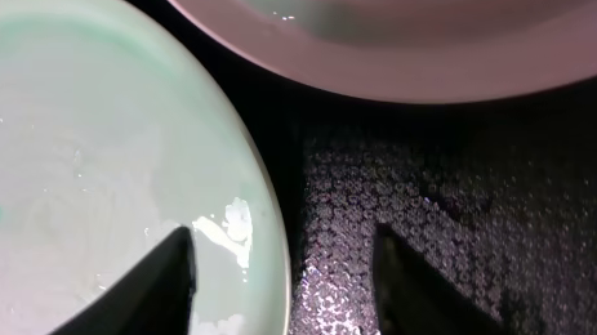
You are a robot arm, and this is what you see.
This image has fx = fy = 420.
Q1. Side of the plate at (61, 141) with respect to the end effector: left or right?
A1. left

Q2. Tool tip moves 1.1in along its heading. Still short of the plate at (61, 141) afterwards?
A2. yes

